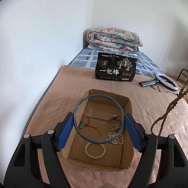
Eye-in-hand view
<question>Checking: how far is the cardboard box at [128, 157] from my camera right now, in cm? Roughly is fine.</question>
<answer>17 centimeters</answer>
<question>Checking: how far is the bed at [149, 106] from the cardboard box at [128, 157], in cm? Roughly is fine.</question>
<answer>29 centimeters</answer>
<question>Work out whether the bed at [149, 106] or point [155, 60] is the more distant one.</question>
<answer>Point [155, 60]</answer>
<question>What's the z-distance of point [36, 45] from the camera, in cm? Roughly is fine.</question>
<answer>26 centimeters</answer>
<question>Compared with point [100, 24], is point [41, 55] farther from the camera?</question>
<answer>No</answer>
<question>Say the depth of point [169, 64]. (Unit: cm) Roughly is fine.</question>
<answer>138 centimeters</answer>
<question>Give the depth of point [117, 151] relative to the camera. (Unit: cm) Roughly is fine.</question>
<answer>22 centimeters</answer>
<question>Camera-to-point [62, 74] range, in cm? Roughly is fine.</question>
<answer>50 centimeters</answer>
